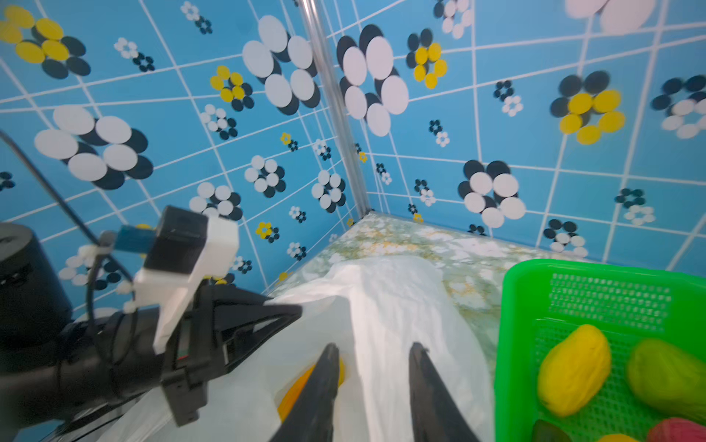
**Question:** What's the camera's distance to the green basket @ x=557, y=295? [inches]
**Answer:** 16.0

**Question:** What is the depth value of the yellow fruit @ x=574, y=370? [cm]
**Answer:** 30.7

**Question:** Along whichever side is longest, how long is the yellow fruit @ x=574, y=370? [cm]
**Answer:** 11.8

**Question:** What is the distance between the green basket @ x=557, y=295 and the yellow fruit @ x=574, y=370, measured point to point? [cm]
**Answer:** 12.6

